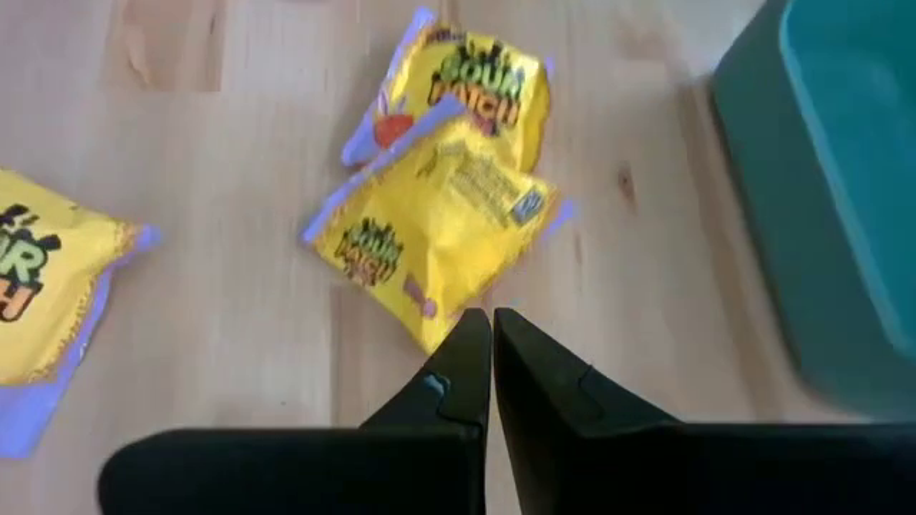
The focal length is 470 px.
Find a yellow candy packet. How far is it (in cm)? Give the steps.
Position in the image: (434, 219)
Endpoints: (366, 289), (496, 158)
Apparent size = sqrt((496 - 366)^2 + (289 - 158)^2) = 185 px
Physical size: about 6.5 cm
Distance = focal length * physical size / apparent size = 470 * 6.5 / 185 = 16.5 cm
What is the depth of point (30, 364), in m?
0.134
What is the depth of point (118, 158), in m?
0.169
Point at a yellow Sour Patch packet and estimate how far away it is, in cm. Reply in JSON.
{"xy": [65, 242], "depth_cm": 13.5}
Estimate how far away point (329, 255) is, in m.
0.170
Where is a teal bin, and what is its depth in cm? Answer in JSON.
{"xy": [816, 73], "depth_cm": 24.4}
